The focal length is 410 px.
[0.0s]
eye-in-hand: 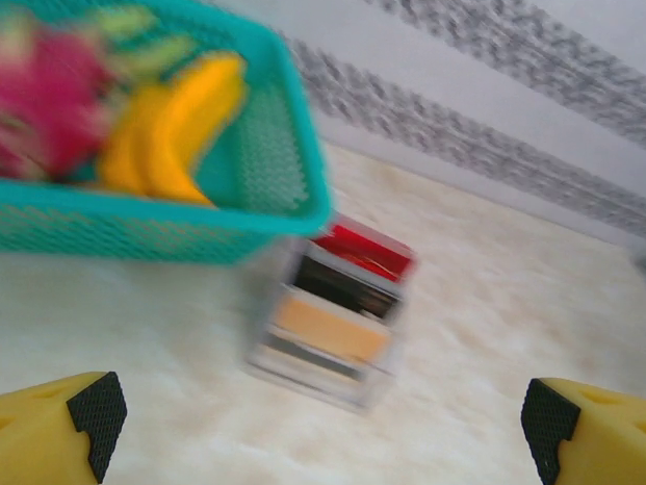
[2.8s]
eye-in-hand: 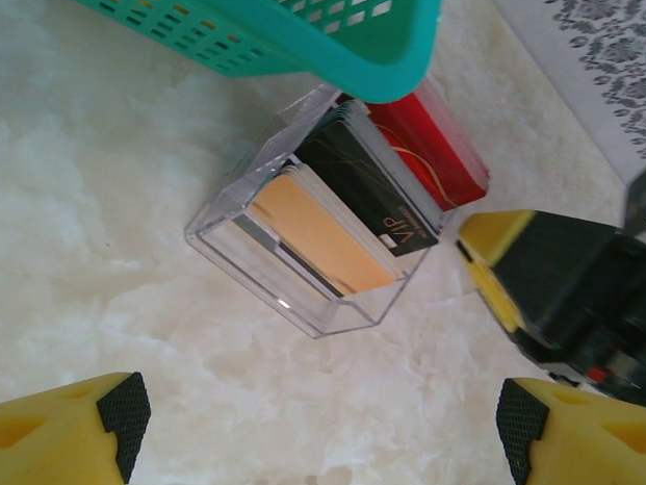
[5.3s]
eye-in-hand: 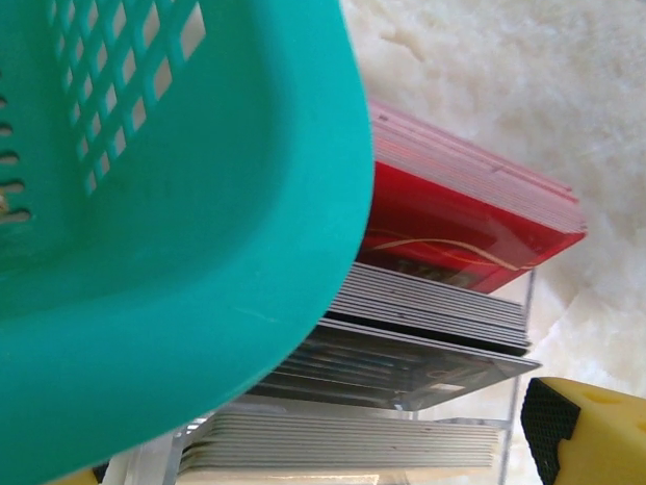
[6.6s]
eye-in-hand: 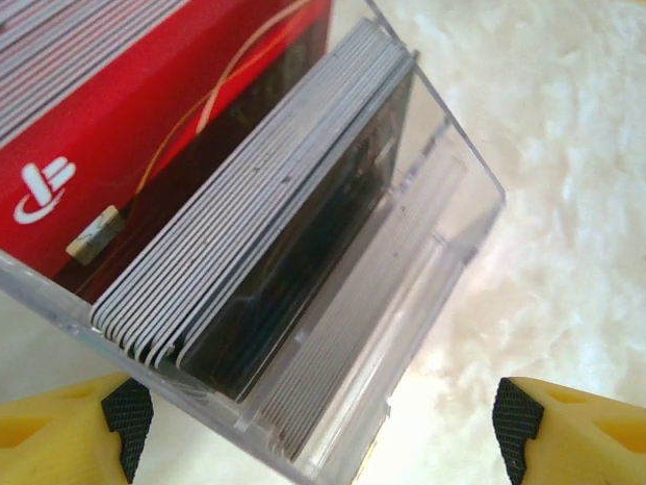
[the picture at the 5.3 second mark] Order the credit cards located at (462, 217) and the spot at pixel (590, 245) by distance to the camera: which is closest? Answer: The credit cards located at (462, 217) are the nearer one.
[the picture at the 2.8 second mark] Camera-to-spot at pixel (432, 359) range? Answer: About 12.8 inches from the camera.
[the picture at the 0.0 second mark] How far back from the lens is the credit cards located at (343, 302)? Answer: 12.7 inches, roughly.
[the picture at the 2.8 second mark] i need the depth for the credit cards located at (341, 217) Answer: 7.7 inches from the camera.
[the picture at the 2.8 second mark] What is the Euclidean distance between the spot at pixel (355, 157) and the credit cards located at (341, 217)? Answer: About 1.1 inches, straight-line.
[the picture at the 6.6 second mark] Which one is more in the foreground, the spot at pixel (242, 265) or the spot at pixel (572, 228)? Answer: The closer one is the spot at pixel (242, 265).
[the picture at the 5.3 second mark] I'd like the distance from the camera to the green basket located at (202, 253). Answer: Looks like 1.7 inches.
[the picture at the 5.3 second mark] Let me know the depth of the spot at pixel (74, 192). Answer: I'd estimate 4.9 inches.
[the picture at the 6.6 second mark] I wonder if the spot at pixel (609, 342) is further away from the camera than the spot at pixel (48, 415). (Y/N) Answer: Y
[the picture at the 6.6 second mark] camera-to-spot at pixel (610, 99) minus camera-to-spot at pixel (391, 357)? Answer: Looks like 3.6 inches.
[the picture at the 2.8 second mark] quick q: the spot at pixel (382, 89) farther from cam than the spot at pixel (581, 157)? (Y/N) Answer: N
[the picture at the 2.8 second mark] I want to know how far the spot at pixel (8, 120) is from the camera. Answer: Roughly 6.6 inches from the viewpoint.
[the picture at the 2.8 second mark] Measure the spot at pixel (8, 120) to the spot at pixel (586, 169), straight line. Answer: Somewhere around 21.9 inches.
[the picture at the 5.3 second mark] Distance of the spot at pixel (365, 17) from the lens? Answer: Close to 8.2 inches.
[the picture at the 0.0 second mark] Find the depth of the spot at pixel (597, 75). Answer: 19.2 inches, roughly.
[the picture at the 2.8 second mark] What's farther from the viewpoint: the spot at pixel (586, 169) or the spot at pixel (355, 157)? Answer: The more distant is the spot at pixel (586, 169).
